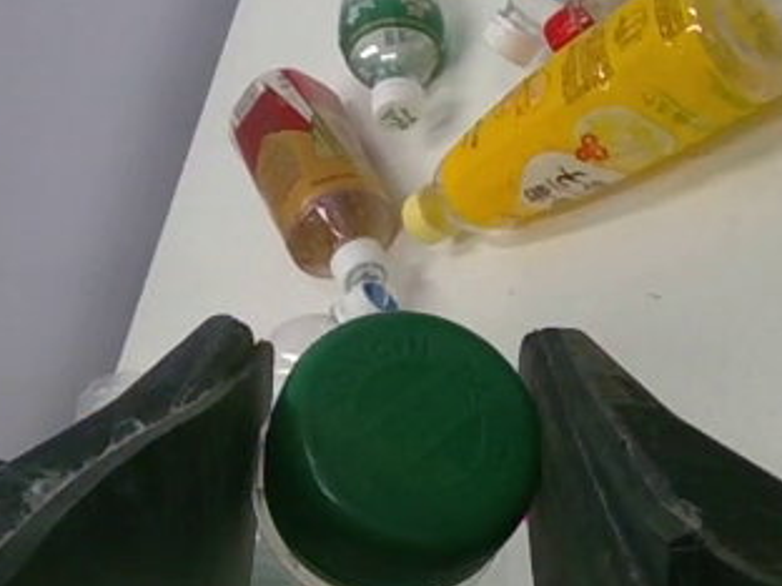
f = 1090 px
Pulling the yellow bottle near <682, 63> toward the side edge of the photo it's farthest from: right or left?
Left.
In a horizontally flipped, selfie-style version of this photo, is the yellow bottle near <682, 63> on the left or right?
Left.
